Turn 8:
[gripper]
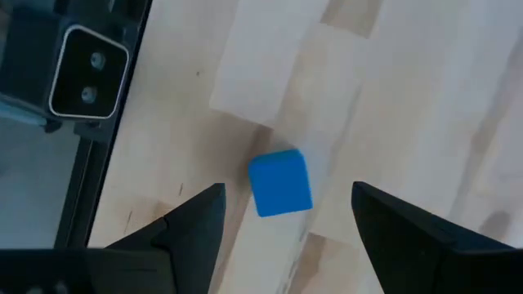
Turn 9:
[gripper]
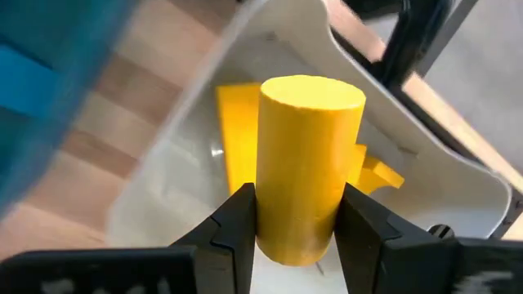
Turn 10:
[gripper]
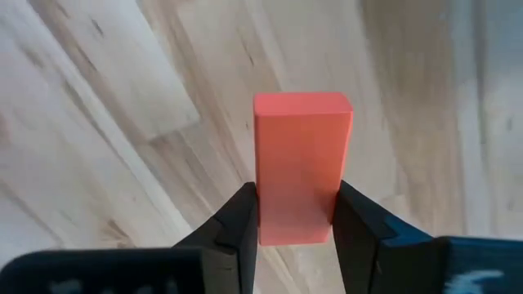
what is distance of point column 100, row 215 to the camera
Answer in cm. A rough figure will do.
approximately 17 cm
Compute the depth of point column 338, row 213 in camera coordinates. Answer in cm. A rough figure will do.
approximately 9 cm
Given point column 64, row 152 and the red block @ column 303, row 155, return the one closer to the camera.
the red block @ column 303, row 155
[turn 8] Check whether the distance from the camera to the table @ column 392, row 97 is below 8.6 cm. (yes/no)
no
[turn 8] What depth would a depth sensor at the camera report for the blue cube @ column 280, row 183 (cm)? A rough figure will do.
approximately 15 cm
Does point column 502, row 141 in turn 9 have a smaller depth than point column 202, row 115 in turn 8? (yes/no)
no
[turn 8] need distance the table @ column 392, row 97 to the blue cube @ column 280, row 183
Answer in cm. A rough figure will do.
approximately 9 cm
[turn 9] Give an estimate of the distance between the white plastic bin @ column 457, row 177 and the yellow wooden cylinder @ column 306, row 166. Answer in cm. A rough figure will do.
approximately 16 cm
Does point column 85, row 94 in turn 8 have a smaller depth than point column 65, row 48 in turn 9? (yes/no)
yes
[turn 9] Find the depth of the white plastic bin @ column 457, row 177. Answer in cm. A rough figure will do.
approximately 18 cm
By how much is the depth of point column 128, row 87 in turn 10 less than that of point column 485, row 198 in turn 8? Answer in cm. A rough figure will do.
3 cm
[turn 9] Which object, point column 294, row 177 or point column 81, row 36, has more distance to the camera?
point column 81, row 36
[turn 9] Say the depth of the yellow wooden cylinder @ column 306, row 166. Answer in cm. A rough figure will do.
approximately 8 cm
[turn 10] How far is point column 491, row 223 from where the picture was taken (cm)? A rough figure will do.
approximately 17 cm
